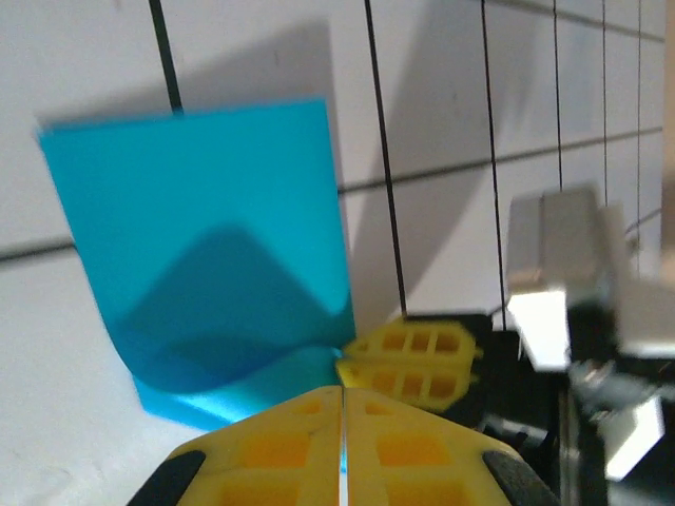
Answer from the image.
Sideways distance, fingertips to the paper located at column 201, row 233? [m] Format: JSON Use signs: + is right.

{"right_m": -0.050}

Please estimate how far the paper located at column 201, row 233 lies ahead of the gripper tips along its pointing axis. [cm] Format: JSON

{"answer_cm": 7.0}

